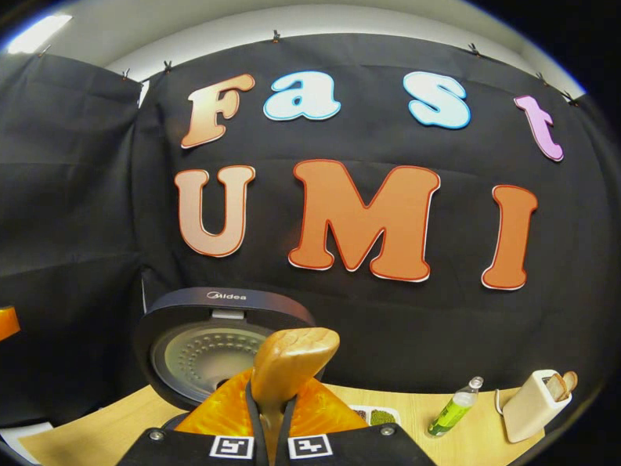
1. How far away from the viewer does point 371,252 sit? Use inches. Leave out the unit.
23.5
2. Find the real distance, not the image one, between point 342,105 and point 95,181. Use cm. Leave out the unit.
89.6
